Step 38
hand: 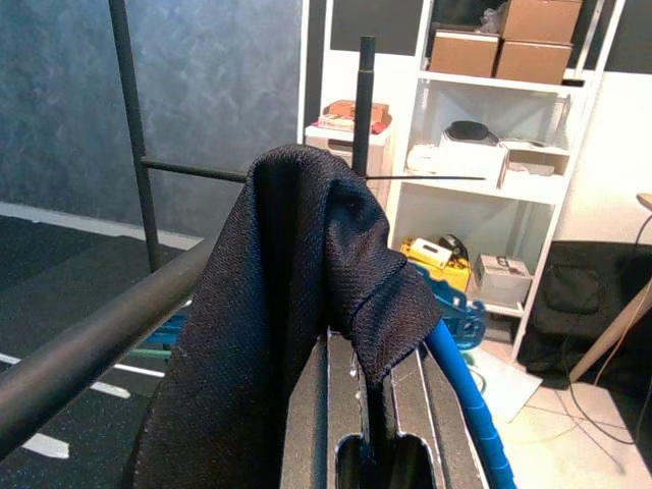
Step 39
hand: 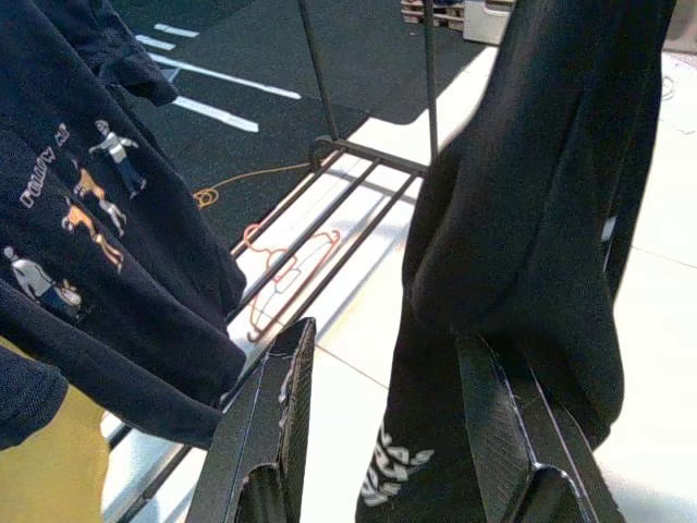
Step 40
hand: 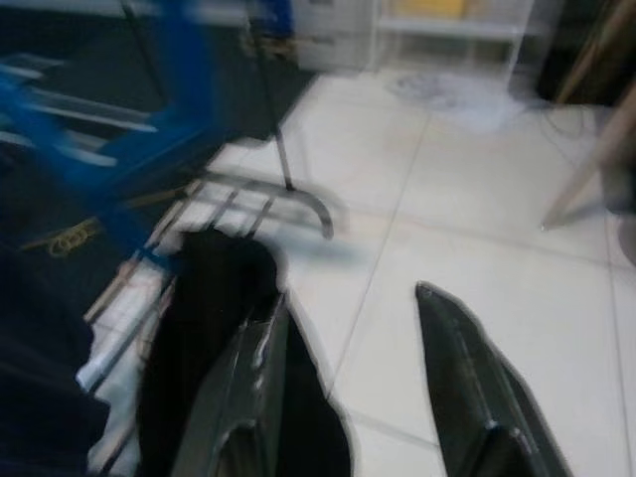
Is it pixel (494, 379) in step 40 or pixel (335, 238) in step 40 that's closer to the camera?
Of the two, pixel (494, 379) in step 40 and pixel (335, 238) in step 40, the one nearest the camera is pixel (494, 379) in step 40.
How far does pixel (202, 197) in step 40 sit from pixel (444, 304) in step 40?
Measured point to point, pixel (444, 304) in step 40 and pixel (202, 197) in step 40 are 114.9cm apart.
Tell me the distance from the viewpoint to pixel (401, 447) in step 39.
From where the picture was taken, pixel (401, 447) in step 39 is about 16.7cm away.
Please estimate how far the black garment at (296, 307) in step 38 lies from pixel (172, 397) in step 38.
distance from the black garment at (296, 307) in step 38 to pixel (172, 397) in step 38 is roughly 3.3cm
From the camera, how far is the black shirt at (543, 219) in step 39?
The estimated depth of the black shirt at (543, 219) in step 39 from the camera is 8.0cm.
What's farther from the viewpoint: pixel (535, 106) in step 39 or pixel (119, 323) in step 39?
As for pixel (535, 106) in step 39 and pixel (119, 323) in step 39, the farther away is pixel (119, 323) in step 39.
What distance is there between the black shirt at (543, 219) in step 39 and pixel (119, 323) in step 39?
The distance from the black shirt at (543, 219) in step 39 to pixel (119, 323) in step 39 is 43.8cm.
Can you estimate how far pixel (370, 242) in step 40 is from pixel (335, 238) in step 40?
distance from pixel (335, 238) in step 40 to pixel (370, 242) in step 40 is roughly 9.0cm
